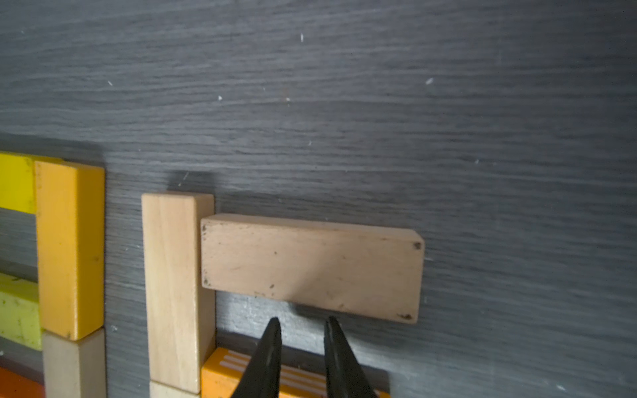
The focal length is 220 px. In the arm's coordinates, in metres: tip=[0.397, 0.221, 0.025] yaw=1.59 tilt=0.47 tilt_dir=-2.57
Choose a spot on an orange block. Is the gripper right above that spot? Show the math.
Orange block: pixel (224, 366)
Going straight down, the gripper lands at: (315, 315)
Offset right in the image: about -0.040 m
Offset up in the image: about -0.024 m
Image right, in the arm's axes = (cos(yaw), sin(yaw)) = (cos(1.59), sin(1.59)) = (-0.019, 1.000)
Image up, in the arm's axes = (-sin(yaw), cos(yaw)) = (-1.000, -0.019)
Move = offset right * image right + offset up * image up = -0.040 * (-0.019, 1.000) + (-0.024) * (-1.000, -0.019) = (0.025, -0.040) m
New position = tip + move = (0.397, 0.221) + (0.025, -0.040) = (0.422, 0.181) m
Distance to move = sqrt(0.025^2 + (-0.040)^2) = 0.047 m
Lined up (within 0.02 m)? 0.047 >= 0.02, so no
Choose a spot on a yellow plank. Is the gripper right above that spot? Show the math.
Yellow plank: pixel (69, 184)
Going straight down, the gripper lands at: (315, 315)
Offset right in the image: about -0.123 m
Offset up in the image: about 0.055 m
Image right, in the arm's axes = (cos(yaw), sin(yaw)) = (cos(1.59), sin(1.59)) = (-0.019, 1.000)
Image up, in the arm's axes = (-sin(yaw), cos(yaw)) = (-1.000, -0.019)
Move = offset right * image right + offset up * image up = -0.123 * (-0.019, 1.000) + 0.055 * (-1.000, -0.019) = (-0.053, -0.124) m
New position = tip + move = (0.397, 0.221) + (-0.053, -0.124) = (0.344, 0.097) m
Distance to move = sqrt((-0.053)^2 + (-0.124)^2) = 0.135 m
Lined up (within 0.02 m)? 0.135 >= 0.02, so no
